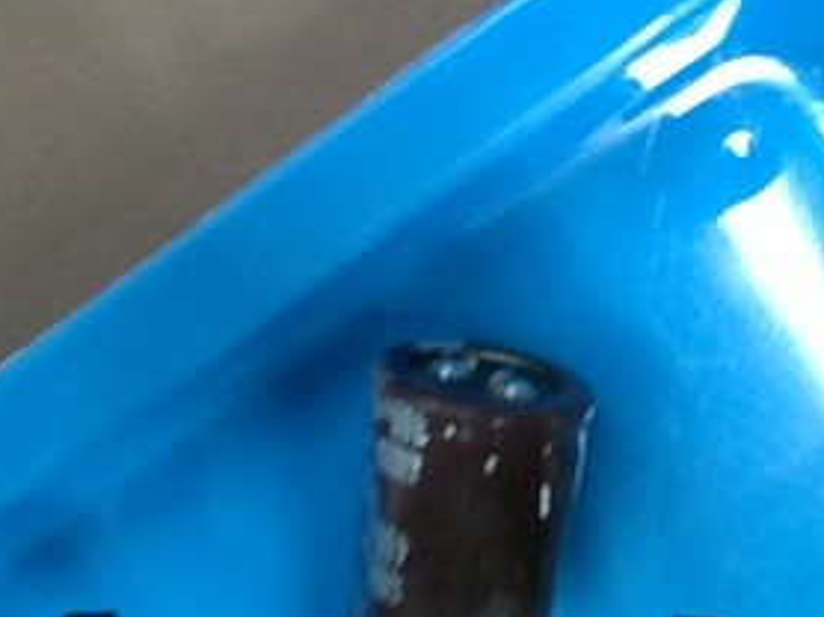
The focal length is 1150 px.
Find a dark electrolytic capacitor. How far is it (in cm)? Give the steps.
Pixel: (478, 422)
Edges: (366, 573), (549, 606)
Size in the image = √((549 - 366)² + (606 - 573)²) = 186 px
True size ≈ 2.4 cm
Depth = focal length · true size / size in the image = 1150 · 2.4 / 186 = 14.8 cm
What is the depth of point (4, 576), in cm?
17.2
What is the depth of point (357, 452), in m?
0.167
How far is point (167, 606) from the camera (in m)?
0.173
